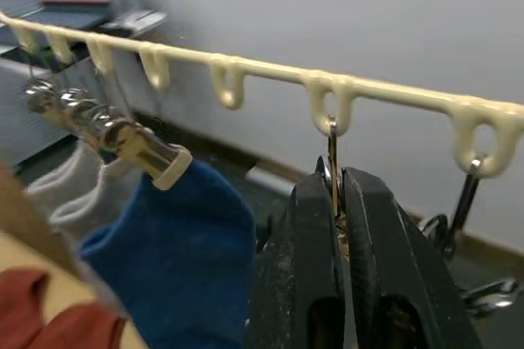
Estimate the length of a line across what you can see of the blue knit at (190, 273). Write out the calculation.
Real span ~ 8.9 cm
Edge pixels: (131, 318), (255, 227)
Apparent span = sqrt((255 - 131)**2 + (318 - 227)**2) = 154 px
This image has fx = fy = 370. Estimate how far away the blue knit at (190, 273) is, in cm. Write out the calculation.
Depth = focal length * real span / apparent span = 370 * 8.9 / 154 = 21.4 cm
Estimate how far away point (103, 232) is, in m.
0.20
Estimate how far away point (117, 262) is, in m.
0.20
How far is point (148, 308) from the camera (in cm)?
21.5
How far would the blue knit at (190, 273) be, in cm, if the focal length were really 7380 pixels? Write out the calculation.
Depth = focal length * real span / apparent span = 7380 * 8.9 / 154 = 426.5 cm
